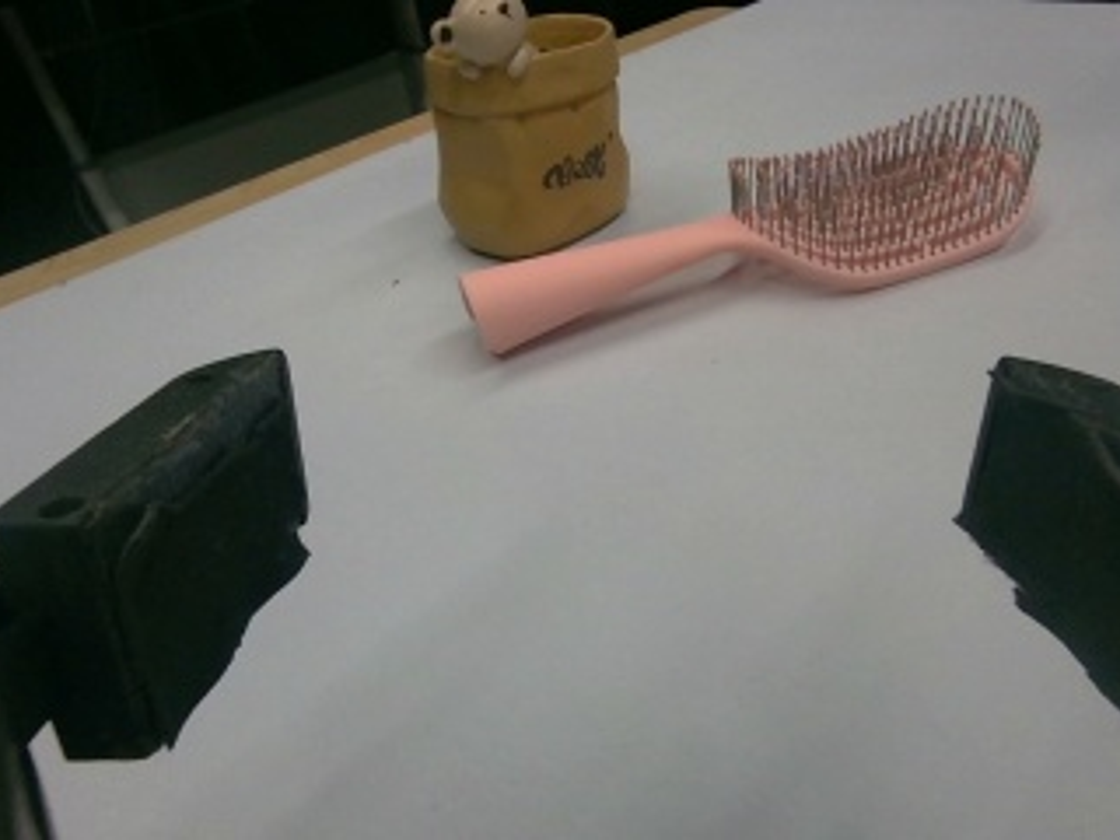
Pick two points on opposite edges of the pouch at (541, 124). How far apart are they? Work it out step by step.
Real size: about 7.3 cm
Edges: (440, 134), (618, 117)
Size in pixels = sqrt((618 - 440)^2 + (134 - 117)^2) = 179 px
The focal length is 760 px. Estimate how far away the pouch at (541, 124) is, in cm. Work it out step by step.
Distance from the camera = focal length * real size / size in pixels = 760 * 7.3 / 179 = 31.0 cm
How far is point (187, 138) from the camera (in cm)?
158.2
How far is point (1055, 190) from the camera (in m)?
0.318
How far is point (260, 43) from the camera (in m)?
1.626
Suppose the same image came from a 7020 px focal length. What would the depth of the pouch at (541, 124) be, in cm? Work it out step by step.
Distance from the camera = focal length * real size / size in pixels = 7020 * 7.3 / 179 = 286.3 cm
